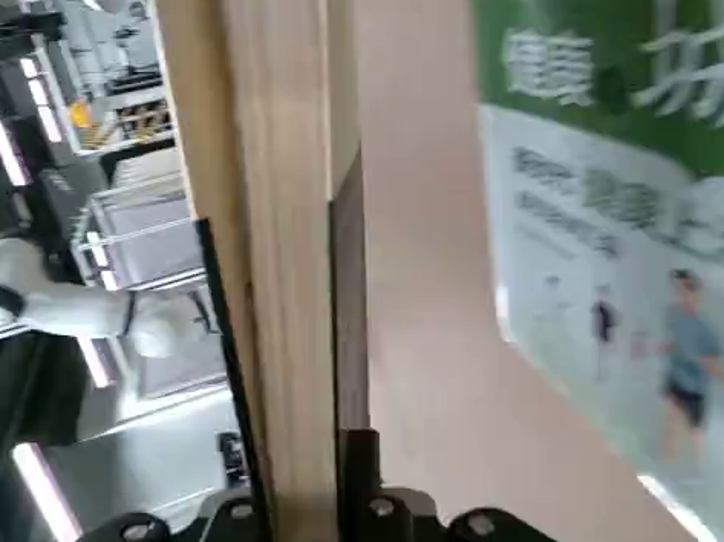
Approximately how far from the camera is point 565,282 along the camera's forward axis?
247 millimetres

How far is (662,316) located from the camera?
19.6 centimetres

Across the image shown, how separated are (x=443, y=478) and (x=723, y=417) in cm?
55.7

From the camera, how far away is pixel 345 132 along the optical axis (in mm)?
104

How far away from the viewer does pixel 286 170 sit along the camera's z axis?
0.277 ft

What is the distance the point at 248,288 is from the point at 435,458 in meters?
0.67

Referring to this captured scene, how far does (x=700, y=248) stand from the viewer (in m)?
0.17

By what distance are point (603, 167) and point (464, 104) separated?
187 mm

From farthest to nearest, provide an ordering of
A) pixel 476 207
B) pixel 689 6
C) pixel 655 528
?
pixel 476 207, pixel 655 528, pixel 689 6

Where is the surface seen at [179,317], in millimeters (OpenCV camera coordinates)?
(-397, 101, 1296)

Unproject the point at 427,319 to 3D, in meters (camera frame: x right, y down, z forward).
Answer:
(0.064, 0.046, 0.580)

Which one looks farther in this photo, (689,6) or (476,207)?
(476,207)

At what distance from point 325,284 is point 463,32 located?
302 millimetres

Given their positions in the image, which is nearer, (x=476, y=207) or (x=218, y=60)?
(x=218, y=60)

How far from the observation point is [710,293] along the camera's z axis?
17.1cm

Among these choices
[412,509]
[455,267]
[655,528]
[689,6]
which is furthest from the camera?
[455,267]

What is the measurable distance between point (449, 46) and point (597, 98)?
19.8 cm

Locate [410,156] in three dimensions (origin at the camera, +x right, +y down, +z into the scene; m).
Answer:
(0.041, -0.096, 0.495)

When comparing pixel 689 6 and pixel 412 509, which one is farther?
pixel 689 6

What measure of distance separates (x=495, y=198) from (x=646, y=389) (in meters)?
0.11

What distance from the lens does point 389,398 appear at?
34.56 inches

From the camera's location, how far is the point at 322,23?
78 millimetres

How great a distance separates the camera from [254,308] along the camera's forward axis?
0.09 meters
